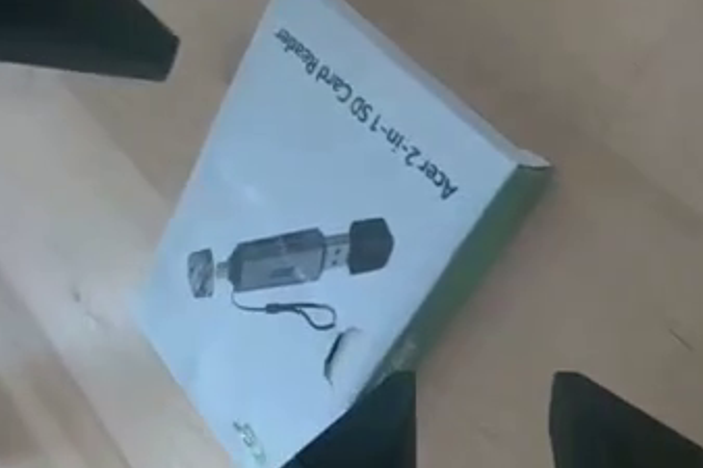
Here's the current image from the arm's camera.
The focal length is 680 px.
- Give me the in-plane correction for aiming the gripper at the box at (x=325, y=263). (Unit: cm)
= 3.6 to the left and 0.4 up
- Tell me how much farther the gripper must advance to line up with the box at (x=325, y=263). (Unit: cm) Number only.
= 6.1
